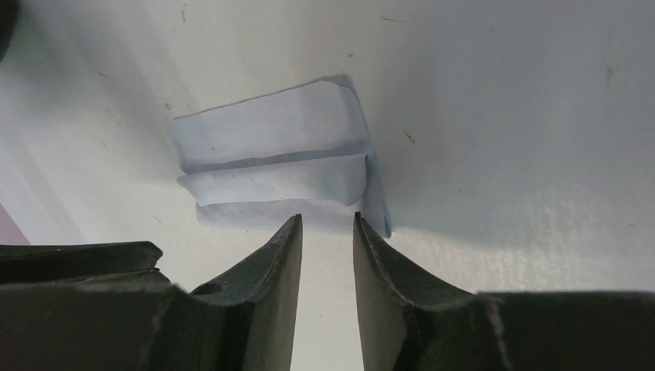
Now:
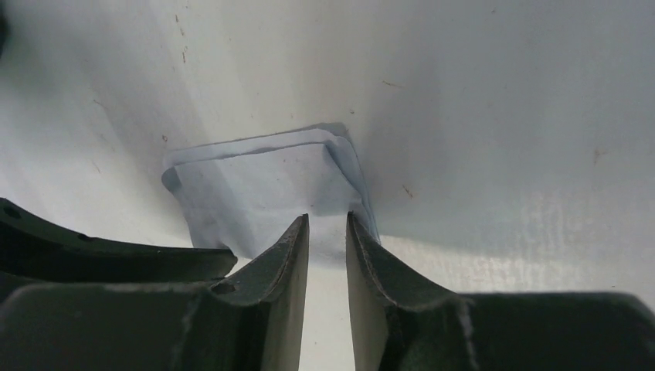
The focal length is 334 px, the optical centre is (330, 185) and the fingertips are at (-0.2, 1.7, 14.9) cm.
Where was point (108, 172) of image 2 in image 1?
[115, 149]
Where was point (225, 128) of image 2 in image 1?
[226, 89]
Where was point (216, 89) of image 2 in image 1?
[216, 47]
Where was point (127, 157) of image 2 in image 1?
[133, 131]
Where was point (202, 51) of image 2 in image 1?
[201, 7]
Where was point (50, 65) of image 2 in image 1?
[58, 41]
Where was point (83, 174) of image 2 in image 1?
[91, 152]
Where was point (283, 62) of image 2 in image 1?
[282, 10]
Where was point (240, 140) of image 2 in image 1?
[243, 101]
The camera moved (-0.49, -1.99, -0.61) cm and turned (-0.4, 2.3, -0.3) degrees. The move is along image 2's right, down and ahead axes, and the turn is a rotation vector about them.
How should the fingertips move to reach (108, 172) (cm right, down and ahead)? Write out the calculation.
In image 1: (115, 149)
Lens distortion: small
With the camera's turn undone = (115, 149) rotated by (0.4, -2.3, 0.3) degrees = (96, 144)
Parallax in y = 144 − 172 = -28 px
Pixels from centre = 144 − 185 = -41 px
Depth = (focal length × move down − pixels from centre × move ahead) ÷ parallax = (334 × (-1.99) − (-41) × (-0.61)) ÷ (-28) = (-664.66 − 25.01) ÷ (-28) = -689.67 ÷ (-28) = 24.6 cm
Right of the camera ≈ -16.5 cm
Down from the camera ≈ -1.0 cm
Offset = (right, down, depth) − fingertips = (-16.5, -1.0, 24.6) − (-0.2, 1.7, 14.9) = (-16.3, -2.7, 9.7) cm
If I closed now, would that point be between the fingertips? no
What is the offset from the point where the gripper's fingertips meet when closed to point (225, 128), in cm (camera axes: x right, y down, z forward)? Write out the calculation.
In image 1: (226, 89)
Lens distortion: small
With the camera's turn undone = (226, 89) rotated by (0.4, -2.3, 0.3) degrees = (211, 85)
Parallax in y = 85 − 128 = -43 px
Pixels from centre = 85 − 185 = -100 px
Depth = (focal length × move down − pixels from centre × move ahead) ÷ parallax = (334 × (-1.99) − (-100) × (-0.61)) ÷ (-43) = (-664.66 − 61) ÷ (-43) = -725.66 ÷ (-43) = 16.9 cm
Right of the camera = (x − centre x) × depth ÷ focal length = (225 − 330) × 16.9 ÷ 334 = -5.3 cm
Down from the camera = (y − centre y) × depth ÷ focal length = (128 − 185) × 16.9 ÷ 334 = -2.9 cm
Offset = (right, down, depth) − fingertips = (-5.3, -2.9, 16.9) − (-0.2, 1.7, 14.9) = (-5.1, -4.6, 2.0) cm
If I closed now, would that point be between the fingertips? no
